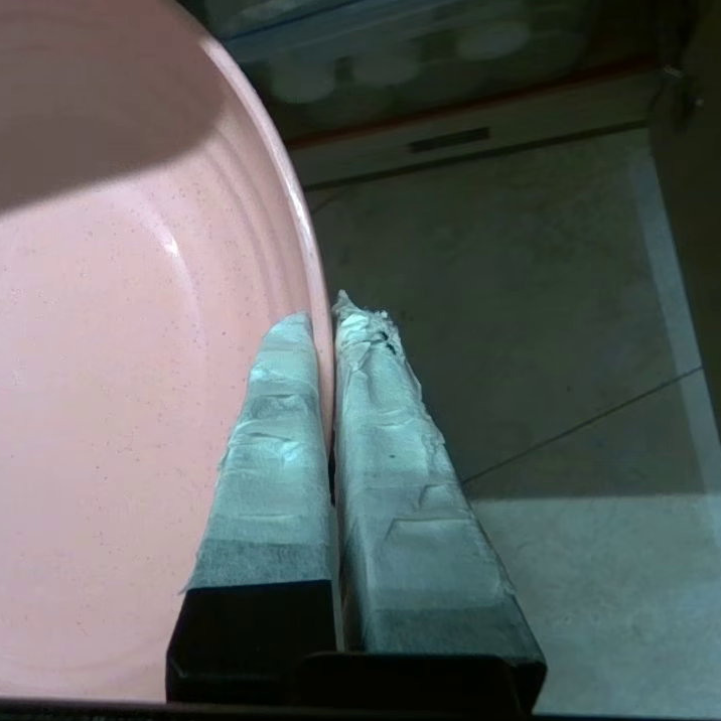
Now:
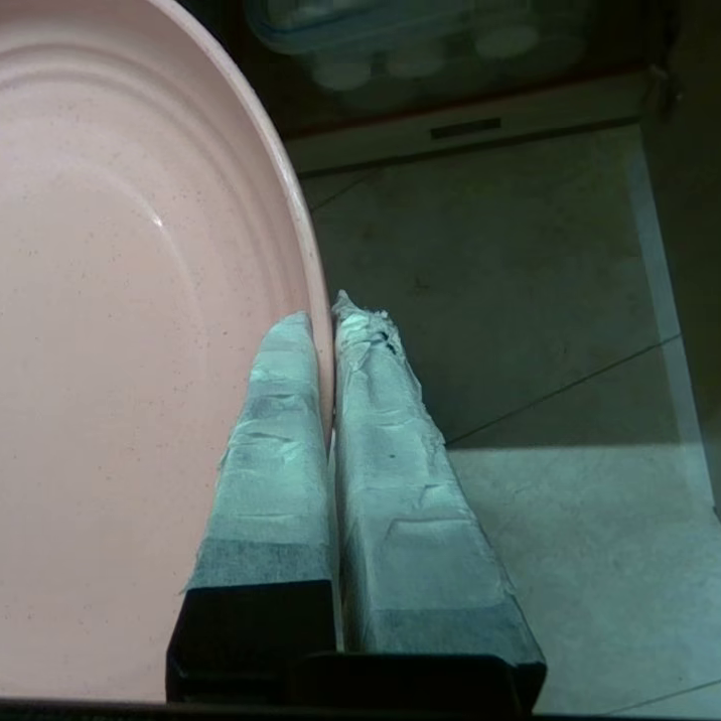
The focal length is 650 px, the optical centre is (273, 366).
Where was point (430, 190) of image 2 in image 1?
[412, 208]
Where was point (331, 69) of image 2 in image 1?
[289, 80]
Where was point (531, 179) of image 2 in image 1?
[525, 194]
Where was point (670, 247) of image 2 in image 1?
[688, 272]
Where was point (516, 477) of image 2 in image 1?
[518, 530]
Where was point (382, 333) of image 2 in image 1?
on the gripper
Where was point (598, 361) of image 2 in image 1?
[607, 398]
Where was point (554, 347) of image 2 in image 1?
[557, 383]
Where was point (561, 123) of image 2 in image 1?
[558, 131]
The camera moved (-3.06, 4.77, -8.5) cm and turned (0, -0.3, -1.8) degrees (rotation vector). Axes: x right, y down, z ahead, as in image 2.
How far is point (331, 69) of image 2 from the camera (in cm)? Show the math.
Same point in image 1: (289, 80)
Lens distortion: small
With the camera's turn undone = (289, 80) rotated by (0, 0.3, 1.8) degrees = (301, 81)
Disparity in x = 301 − 331 = -30 px
Pixels from centre = 301 − 273 = 28 px
Depth = (focal length × move right − pixels from centre × move ahead) ÷ disparity = (650 × (-3.06) − 28 × (-8.5)) ÷ (-30) = (-1989 − (-238)) ÷ (-30) = -1751 ÷ (-30) = 58.4 cm
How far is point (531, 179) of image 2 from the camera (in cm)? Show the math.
Same point in image 1: (525, 194)
Lens distortion: small
With the camera's turn undone = (525, 194) rotated by (0, 0.3, 1.8) degrees = (534, 202)
Disparity in y = 202 − 179 = 23 px
Pixels from centre = 202 − 366 = -164 px
Depth = (focal length × move down − pixels from centre × move ahead) ÷ disparity = (650 × 4.77 − (-164) × (-8.5)) ÷ 23 = (3100.5 − 1394) ÷ 23 = 1706.5 ÷ 23 = 74.2 cm
